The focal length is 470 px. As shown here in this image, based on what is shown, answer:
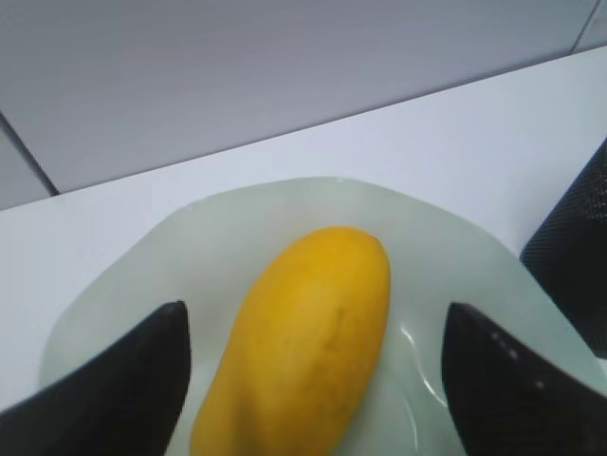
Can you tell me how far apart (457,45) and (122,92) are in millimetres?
222

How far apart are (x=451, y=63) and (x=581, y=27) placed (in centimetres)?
11.7

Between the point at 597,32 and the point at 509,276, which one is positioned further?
the point at 597,32

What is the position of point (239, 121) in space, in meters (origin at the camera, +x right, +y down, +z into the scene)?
(-0.041, -0.058, 0.300)

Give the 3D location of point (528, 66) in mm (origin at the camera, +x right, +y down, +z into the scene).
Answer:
(172, -111, 360)

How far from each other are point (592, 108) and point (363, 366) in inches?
10.56

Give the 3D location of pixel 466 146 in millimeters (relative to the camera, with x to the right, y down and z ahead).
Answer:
(108, -43, 312)

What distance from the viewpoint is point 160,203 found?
0.945 ft

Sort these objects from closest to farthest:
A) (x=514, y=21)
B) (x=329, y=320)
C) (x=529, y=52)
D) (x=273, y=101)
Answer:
(x=329, y=320) → (x=273, y=101) → (x=514, y=21) → (x=529, y=52)

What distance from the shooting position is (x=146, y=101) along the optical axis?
262 mm

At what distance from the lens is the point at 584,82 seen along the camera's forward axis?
348 millimetres

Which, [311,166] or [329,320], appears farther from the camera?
[311,166]

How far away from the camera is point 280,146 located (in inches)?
12.41

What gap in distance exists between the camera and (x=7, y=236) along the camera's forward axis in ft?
0.90

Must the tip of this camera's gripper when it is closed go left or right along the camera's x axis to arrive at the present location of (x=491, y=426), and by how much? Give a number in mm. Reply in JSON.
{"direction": "right", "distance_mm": 34}

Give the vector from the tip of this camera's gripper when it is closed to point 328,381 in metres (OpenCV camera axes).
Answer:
(0.007, 0.027, 0.054)

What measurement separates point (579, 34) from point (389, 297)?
296 millimetres

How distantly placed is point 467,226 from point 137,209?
7.50 inches

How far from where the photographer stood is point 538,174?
0.30m

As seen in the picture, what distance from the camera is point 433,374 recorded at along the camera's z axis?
0.731ft

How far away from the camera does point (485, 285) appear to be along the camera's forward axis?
0.20 metres

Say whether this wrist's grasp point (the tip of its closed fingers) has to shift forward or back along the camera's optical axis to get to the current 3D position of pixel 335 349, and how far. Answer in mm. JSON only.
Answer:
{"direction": "forward", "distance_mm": 58}

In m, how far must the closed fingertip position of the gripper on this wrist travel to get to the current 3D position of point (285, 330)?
0.07

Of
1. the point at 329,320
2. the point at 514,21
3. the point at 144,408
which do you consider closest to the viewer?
the point at 144,408

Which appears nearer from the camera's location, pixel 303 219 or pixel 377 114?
pixel 303 219

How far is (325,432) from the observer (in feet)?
0.56

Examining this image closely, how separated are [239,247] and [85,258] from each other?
4.02 inches
